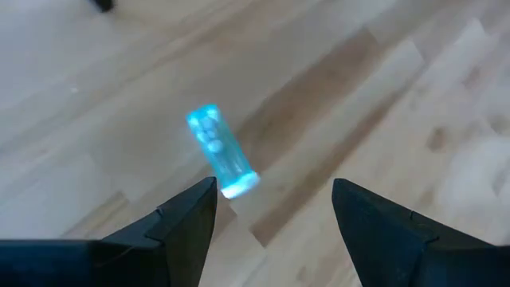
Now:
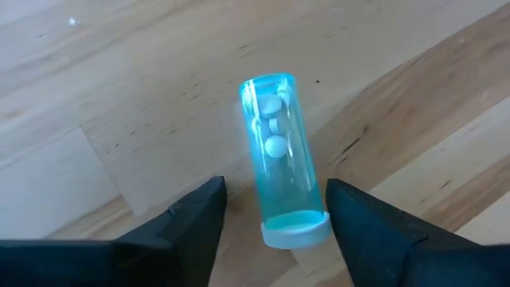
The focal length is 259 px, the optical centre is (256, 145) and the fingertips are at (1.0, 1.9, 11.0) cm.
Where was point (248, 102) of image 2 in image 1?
[193, 124]
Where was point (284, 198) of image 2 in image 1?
[230, 171]
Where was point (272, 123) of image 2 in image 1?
[210, 133]
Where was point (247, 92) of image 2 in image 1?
[192, 119]
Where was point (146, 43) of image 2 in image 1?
[122, 98]
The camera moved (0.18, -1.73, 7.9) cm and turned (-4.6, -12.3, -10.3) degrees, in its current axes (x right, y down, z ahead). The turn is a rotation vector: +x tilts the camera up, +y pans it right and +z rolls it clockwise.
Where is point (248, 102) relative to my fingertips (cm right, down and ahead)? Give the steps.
Match in image 1: (193, 124)
Lens distortion: small
Corrected for the turn = (193, 124) rotated by (4.6, 12.3, 10.3) degrees = (256, 98)
Parallax in x = 256 - 248 = 8 px, too small to triangulate
Depth ≈ 10.3 cm
Right of the camera = (x - centre x) * depth / focal length = (248 - 256) * 10.3 / 259 = -0.3 cm
Down from the camera = (y - centre y) * depth / focal length = (102 - 145) * 10.3 / 259 = -1.7 cm
Offset = (right, down, depth) - fingertips = (-0.3, -1.7, 10.3) - (1.0, 1.9, 11.0) = (-1.3, -3.6, -0.7) cm
Between the fingers? no
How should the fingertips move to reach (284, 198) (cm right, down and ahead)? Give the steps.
Match in image 1: (230, 171)
Lens distortion: small
Corrected for the turn = (230, 171) rotated by (4.6, 12.3, 10.3) degrees = (283, 150)
Parallax in y = 150 - 198 = -48 px
Pixels from centre = 150 - 145 = 5 px
Depth = (focal length * move down - pixels from centre * move ahead) / parallax = (259 * (-1.73) - 5 * 7.9) / (-48) = (-448.07 - 39.5) / (-48) = -487.57 / (-48) = 10.2 cm
Right of the camera = (x - centre x) * depth / focal length = (284 - 256) * 10.2 / 259 = 1.1 cm
Down from the camera = (y - centre y) * depth / focal length = (198 - 145) * 10.2 / 259 = 2.1 cm
Offset = (right, down, depth) - fingertips = (1.1, 2.1, 10.2) - (1.0, 1.9, 11.0) = (0.1, 0.2, -0.8) cm
Between the fingers? yes
